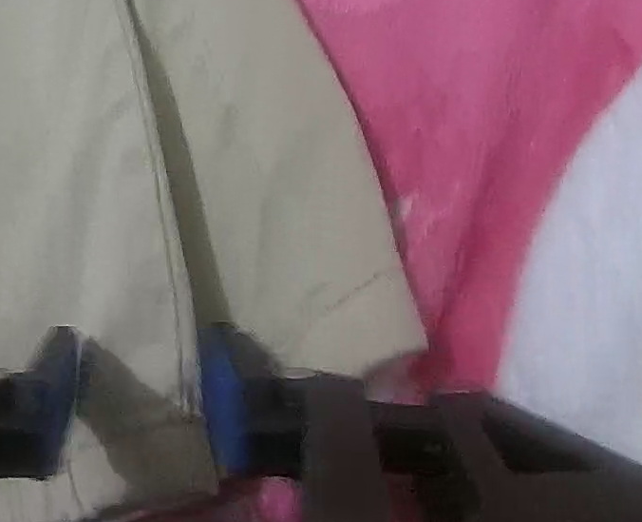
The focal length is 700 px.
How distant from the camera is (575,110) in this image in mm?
146

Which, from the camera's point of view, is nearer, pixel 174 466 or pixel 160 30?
pixel 174 466

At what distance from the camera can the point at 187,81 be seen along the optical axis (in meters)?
0.173

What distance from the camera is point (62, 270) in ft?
0.526

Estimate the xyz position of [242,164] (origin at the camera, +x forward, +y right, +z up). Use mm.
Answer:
(163, -18, 22)

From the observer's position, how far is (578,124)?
5.70 inches

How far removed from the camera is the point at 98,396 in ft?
0.479

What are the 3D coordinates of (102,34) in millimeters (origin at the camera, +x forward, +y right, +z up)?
(183, -60, 63)

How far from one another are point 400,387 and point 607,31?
89 mm

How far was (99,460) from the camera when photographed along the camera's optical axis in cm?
14.2

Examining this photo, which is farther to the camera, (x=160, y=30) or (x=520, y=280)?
(x=160, y=30)

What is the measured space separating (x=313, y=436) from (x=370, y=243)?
0.066m

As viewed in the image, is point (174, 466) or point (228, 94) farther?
point (228, 94)

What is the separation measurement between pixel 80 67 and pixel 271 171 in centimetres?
6.9

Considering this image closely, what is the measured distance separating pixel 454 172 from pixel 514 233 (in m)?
0.019

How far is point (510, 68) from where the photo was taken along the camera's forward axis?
0.151 metres

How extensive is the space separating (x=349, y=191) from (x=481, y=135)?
0.104 ft

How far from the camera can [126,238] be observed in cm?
15.8

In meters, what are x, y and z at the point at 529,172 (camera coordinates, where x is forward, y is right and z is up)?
(0.147, 0.045, 0.018)

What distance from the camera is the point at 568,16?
0.488 feet

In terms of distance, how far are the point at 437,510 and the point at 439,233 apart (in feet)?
0.251
